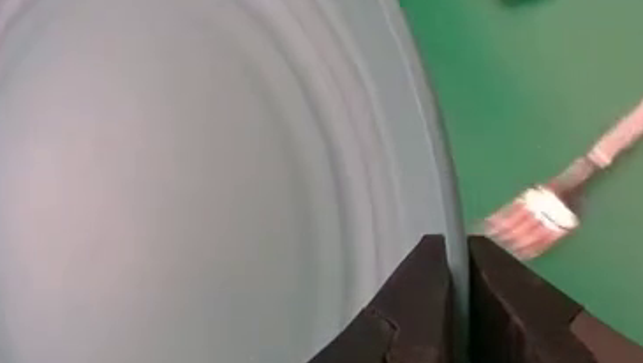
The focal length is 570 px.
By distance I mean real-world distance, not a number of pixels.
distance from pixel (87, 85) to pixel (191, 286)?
I get 6.1 cm.

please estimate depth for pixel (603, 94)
Looks like 30.8 cm.

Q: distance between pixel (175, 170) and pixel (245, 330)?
roughly 4.4 cm

